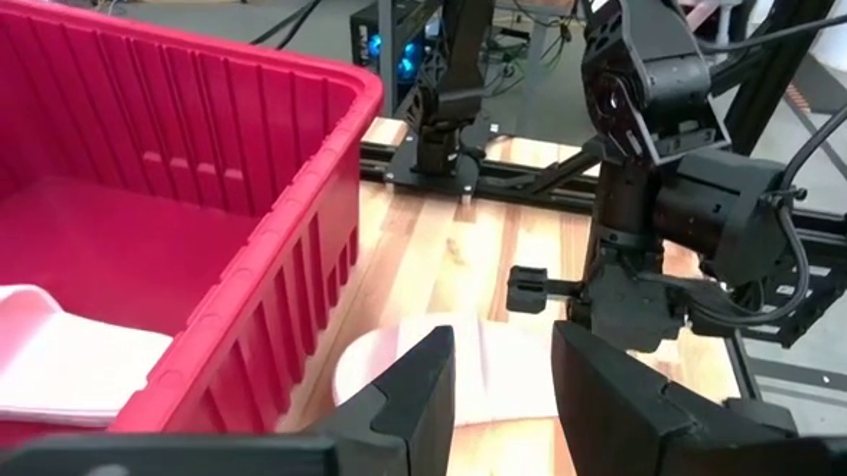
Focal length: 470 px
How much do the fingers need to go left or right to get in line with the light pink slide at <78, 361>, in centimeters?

The lateral move that lines the hand up with the light pink slide at <78, 361> is 32.3 cm left.

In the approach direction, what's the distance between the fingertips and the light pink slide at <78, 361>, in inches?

Only counting the approach direction, the light pink slide at <78, 361> is forward of the fingertip plane by 8.9 in.

